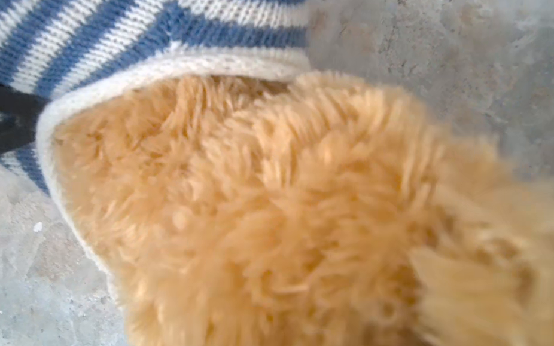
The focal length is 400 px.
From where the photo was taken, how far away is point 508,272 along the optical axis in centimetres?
6.7

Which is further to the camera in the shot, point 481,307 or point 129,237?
point 129,237

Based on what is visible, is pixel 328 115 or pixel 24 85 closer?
pixel 328 115

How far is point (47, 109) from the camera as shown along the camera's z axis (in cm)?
12.4

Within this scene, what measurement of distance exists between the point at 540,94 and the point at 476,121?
0.028 m

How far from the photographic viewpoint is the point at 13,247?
0.295 meters

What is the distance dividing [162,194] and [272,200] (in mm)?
49

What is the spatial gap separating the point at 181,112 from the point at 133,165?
2.2cm

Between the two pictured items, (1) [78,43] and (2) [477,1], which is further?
(2) [477,1]

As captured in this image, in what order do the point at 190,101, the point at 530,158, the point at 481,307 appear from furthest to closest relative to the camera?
the point at 530,158 → the point at 190,101 → the point at 481,307

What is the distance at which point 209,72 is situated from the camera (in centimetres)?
11.2

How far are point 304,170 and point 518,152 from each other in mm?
158

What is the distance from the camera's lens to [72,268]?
273 millimetres

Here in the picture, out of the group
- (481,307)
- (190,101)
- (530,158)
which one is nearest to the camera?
(481,307)

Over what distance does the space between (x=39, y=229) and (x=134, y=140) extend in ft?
0.732

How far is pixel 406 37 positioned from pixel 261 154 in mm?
167

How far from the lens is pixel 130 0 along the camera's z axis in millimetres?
113

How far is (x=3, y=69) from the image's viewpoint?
4.79 inches

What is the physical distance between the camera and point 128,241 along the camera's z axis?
117 mm

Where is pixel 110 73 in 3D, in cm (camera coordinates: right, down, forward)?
(-5.0, -2.7, 11.6)

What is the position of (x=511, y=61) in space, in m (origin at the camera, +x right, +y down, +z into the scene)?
(0.110, -0.050, 0.202)

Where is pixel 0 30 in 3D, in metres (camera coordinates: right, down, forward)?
(-0.085, -0.041, 0.116)

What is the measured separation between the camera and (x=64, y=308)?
26.9 cm
